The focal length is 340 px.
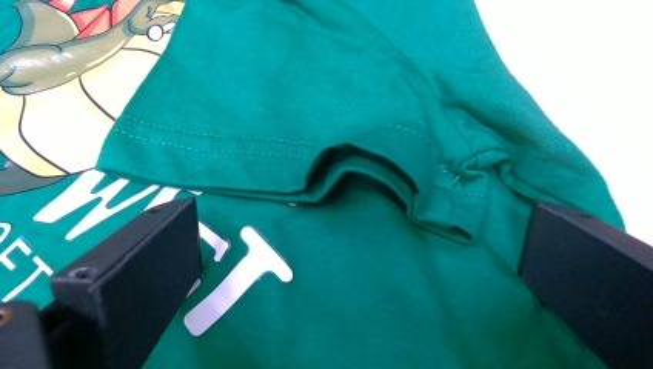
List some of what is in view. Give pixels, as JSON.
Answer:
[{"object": "folded sleeve hem", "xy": [245, 165]}]

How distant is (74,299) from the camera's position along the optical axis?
0.055 metres
